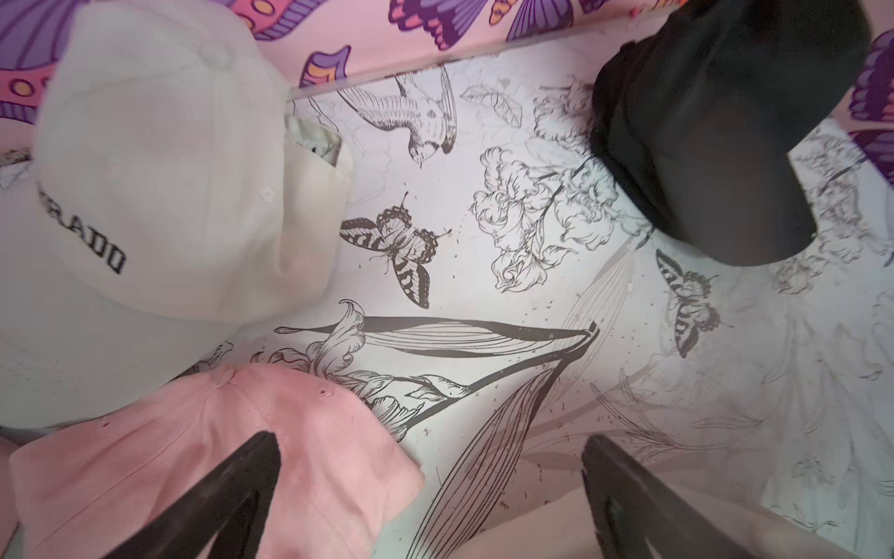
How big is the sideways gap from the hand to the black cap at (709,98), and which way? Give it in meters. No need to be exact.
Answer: right by 0.20 m
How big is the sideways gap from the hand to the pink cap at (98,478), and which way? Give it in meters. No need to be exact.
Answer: left by 0.17 m
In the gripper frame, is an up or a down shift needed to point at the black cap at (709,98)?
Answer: up
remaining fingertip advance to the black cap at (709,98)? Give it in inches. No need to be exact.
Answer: 8 in
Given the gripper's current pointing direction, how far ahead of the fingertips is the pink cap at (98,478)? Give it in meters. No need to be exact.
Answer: 0.04 m
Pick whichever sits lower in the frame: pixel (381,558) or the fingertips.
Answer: pixel (381,558)
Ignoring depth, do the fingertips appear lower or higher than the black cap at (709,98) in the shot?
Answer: lower
